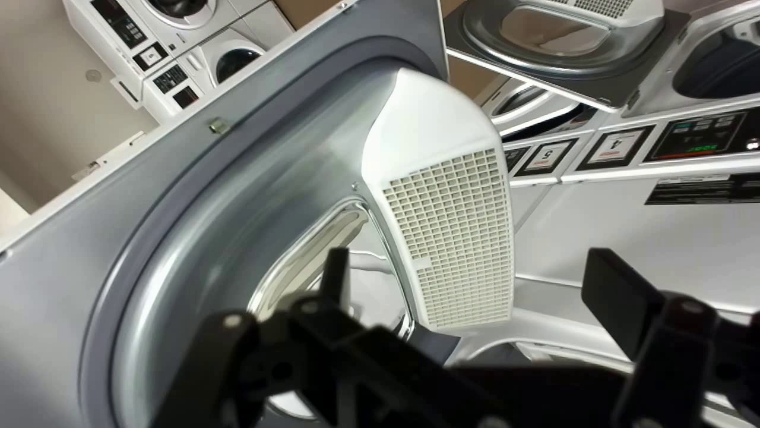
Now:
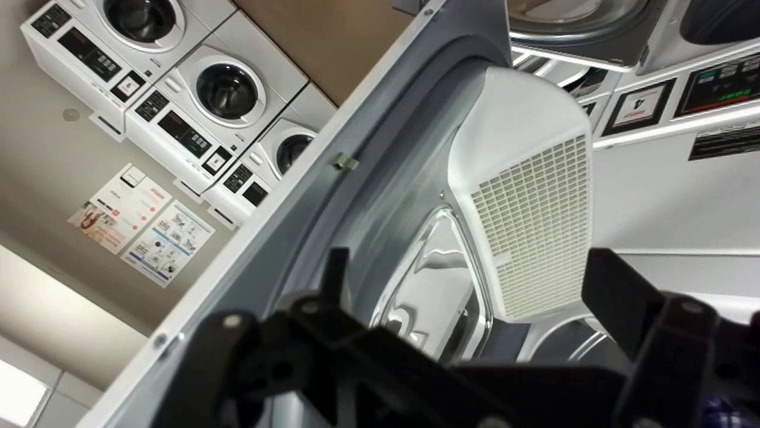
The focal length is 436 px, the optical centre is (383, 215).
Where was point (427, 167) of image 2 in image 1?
[329, 154]
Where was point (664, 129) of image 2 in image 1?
[631, 172]
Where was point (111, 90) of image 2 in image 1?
[134, 58]
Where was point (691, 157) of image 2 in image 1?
[647, 201]
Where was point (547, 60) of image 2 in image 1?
[544, 92]
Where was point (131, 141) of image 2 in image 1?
[145, 109]
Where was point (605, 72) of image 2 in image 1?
[595, 111]
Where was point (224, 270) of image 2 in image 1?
[69, 202]
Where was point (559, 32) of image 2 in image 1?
[557, 64]
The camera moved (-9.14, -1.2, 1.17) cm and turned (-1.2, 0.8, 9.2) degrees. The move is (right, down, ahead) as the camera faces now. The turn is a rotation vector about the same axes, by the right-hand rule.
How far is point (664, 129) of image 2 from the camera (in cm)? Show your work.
Match in image 1: (631, 172)
Lens distortion: small
Without the rotation = (631, 172) rotated by (1.2, -0.8, -9.2) degrees = (613, 125)
Parallax in x = 613 − 664 = -51 px
Pixels from centre = 613 − 383 = 230 px
Depth = (focal length × move right − pixels from centre × move ahead) / parallax = (436 × (-9.14) − 230 × 1.17) / (-51) = (-3985.04 − 269.1) / (-51) = -4254.14 / (-51) = 83.4 cm
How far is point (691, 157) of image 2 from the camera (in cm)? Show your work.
Match in image 1: (647, 201)
Lens distortion: small
Without the rotation = (647, 201) rotated by (1.2, -0.8, -9.2) degrees = (633, 151)
Parallax in x = 633 − 691 = -58 px
Pixels from centre = 633 − 383 = 250 px
Depth = (focal length × move right − pixels from centre × move ahead) / parallax = (436 × (-9.14) − 250 × 1.17) / (-58) = (-3985.04 − 292.5) / (-58) = -4277.54 / (-58) = 73.8 cm
